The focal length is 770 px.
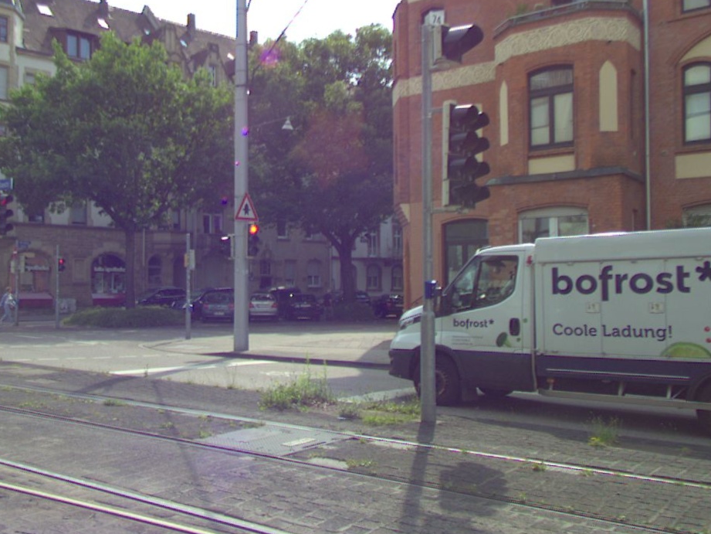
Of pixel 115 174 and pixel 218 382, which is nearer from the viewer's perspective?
pixel 218 382

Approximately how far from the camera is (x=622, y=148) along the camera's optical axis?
21470mm

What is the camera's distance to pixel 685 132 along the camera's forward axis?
22493mm

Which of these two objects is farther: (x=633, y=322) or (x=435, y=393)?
(x=435, y=393)

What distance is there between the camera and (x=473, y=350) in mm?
10780

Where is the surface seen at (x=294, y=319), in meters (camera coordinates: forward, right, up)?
(40.86, -3.31, -2.69)

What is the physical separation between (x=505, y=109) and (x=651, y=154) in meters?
3.86

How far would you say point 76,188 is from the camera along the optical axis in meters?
30.7

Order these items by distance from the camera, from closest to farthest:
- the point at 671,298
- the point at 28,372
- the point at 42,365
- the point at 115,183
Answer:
the point at 671,298 < the point at 28,372 < the point at 42,365 < the point at 115,183

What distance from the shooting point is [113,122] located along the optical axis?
3205 centimetres

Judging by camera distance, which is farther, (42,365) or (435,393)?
(42,365)

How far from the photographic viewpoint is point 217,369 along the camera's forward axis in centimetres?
1689

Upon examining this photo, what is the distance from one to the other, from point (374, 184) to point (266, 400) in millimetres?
29566

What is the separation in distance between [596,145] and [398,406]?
12.2 m

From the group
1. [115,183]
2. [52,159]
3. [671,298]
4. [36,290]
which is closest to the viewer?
[671,298]

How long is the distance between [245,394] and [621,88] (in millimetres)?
14204

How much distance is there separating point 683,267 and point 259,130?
1353 inches

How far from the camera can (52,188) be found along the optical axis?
97.6 feet

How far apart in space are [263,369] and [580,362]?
337 inches

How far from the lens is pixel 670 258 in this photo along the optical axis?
946 centimetres

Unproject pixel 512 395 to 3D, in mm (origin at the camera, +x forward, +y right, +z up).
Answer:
(10607, 1942, -1611)

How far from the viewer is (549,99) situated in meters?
21.9

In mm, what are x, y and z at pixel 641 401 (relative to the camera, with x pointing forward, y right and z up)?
(9659, 3155, -1491)
